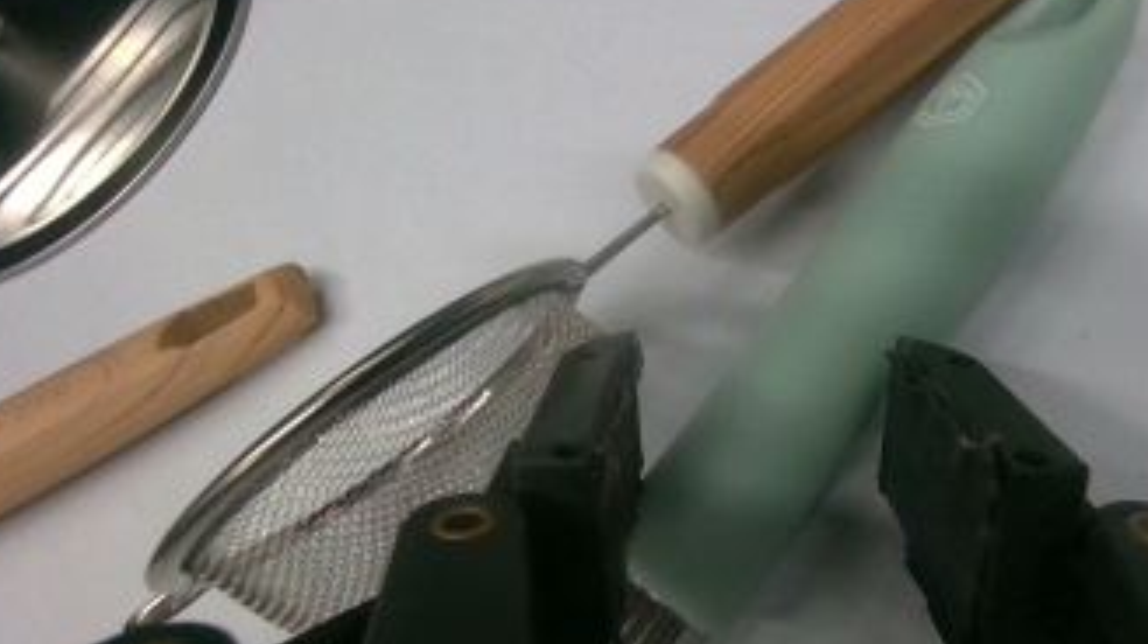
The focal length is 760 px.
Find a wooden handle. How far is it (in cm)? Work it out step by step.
Pixel: (99, 404)
Edges: (98, 354), (141, 434)
Span in pixels = √((141 − 98)² + (434 − 354)²) = 91 px
Actual span ≈ 1.9 cm
Depth = focal length × actual span / span in pixels = 760 × 1.9 / 91 = 15.9 cm
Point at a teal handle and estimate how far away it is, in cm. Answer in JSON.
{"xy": [897, 271], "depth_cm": 9.5}
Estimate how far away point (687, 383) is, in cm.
13.5
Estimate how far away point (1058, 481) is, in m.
0.07
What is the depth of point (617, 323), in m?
0.14
